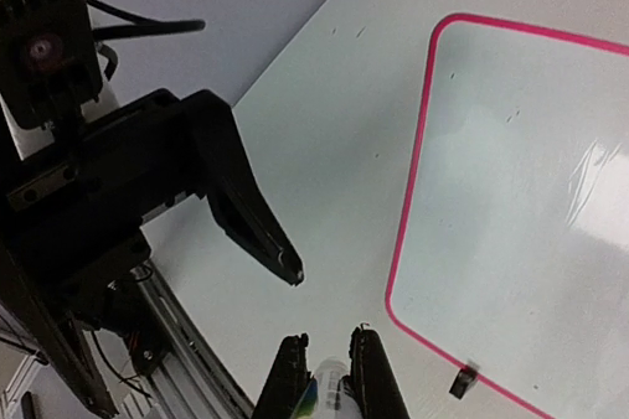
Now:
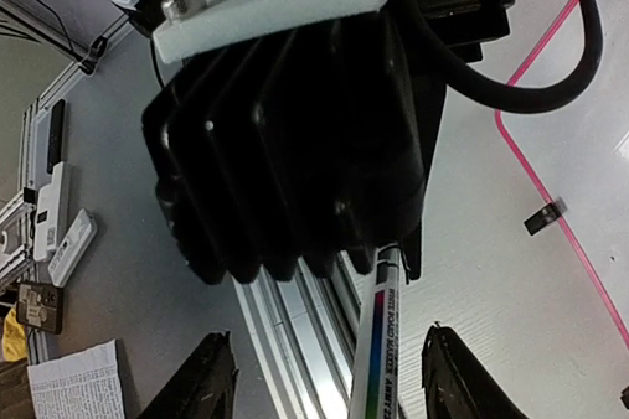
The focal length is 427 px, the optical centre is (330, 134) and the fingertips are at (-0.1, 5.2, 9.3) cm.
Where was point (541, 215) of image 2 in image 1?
[459, 379]
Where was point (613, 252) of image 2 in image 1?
[535, 382]
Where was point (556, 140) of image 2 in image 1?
[449, 314]
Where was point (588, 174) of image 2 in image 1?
[488, 330]
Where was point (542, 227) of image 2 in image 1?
[465, 389]
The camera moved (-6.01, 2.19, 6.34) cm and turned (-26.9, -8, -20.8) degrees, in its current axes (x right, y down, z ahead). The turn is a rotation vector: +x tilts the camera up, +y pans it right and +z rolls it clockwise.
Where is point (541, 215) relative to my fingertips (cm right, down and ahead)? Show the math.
Same point in image 1: (459, 379)
Lens distortion: too large to triangulate
Depth ~ 30.0 cm
Right of the camera ~ 16.4 cm
Down from the camera ~ 6.2 cm
Offset = (right, down, depth) - fingertips = (16.4, 6.2, 30.0) - (-0.1, 5.2, 9.3) = (16.5, 1.0, 20.7) cm
Between the fingers? no
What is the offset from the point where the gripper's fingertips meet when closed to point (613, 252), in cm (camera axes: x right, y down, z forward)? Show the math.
Same point in image 1: (535, 382)
Lens distortion: too large to triangulate
Depth ~ 25.5 cm
Right of the camera ~ 20.5 cm
Down from the camera ~ 8.5 cm
Offset = (right, down, depth) - fingertips = (20.5, 8.5, 25.5) - (-0.1, 5.2, 9.3) = (20.6, 3.3, 16.2) cm
Between the fingers? no
